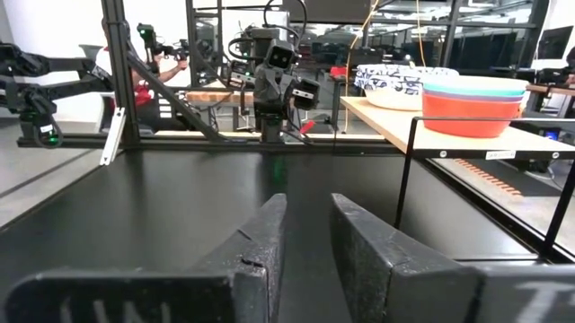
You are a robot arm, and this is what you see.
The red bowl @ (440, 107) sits 0.323 m from the gripper's fingertips.
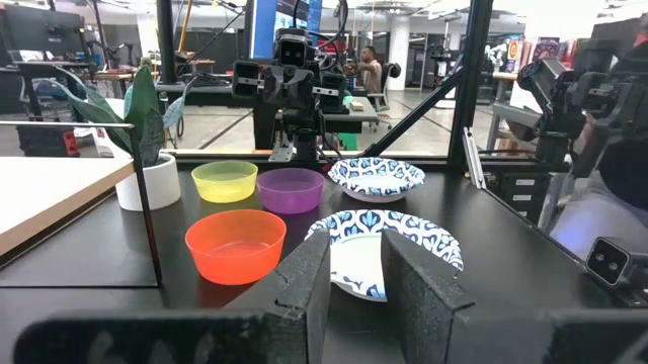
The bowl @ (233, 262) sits 0.277 m from the gripper's fingertips.
